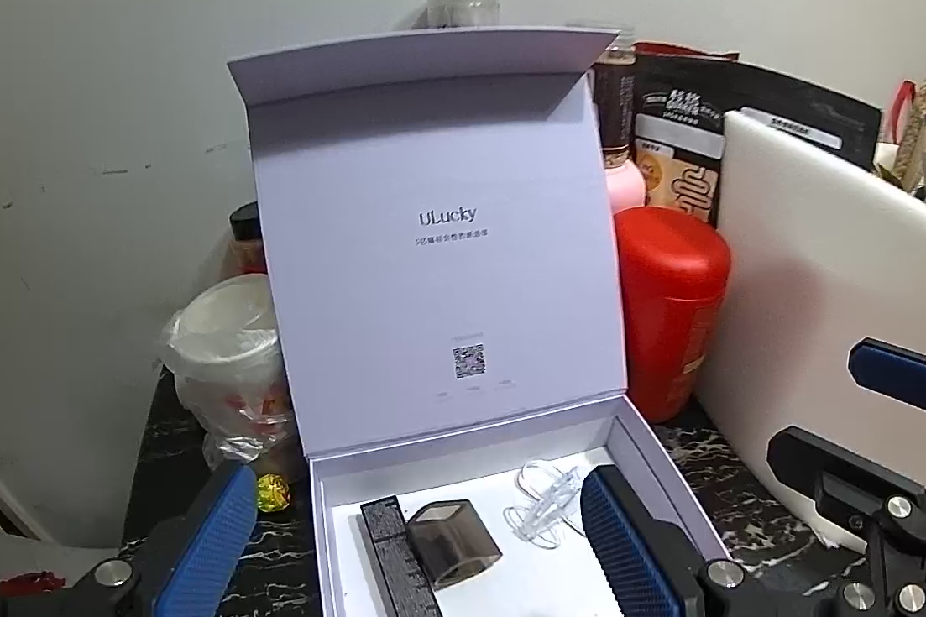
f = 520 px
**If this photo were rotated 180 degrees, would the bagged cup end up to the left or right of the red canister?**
Right.

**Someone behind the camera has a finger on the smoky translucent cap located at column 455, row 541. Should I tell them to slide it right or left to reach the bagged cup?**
Left.

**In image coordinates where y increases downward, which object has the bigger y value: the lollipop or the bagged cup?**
The lollipop.

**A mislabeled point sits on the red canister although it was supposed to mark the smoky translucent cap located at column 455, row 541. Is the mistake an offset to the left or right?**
Right.

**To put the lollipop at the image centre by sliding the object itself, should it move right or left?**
Right.

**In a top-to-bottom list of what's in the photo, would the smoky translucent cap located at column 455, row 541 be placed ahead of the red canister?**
No.

